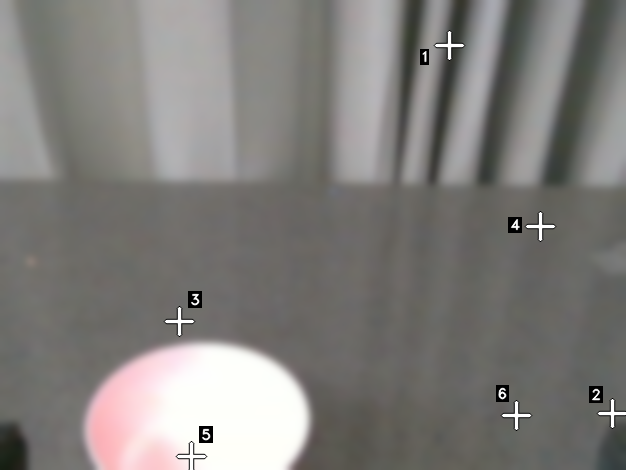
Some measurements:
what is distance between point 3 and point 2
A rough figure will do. 0.30 metres
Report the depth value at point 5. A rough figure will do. 0.39 metres
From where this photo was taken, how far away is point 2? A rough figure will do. 0.44 metres
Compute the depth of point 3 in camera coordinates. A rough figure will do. 0.51 metres
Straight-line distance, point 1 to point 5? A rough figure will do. 0.45 metres
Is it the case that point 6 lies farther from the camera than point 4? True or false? false
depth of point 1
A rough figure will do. 0.66 metres
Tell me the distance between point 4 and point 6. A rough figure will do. 0.28 metres
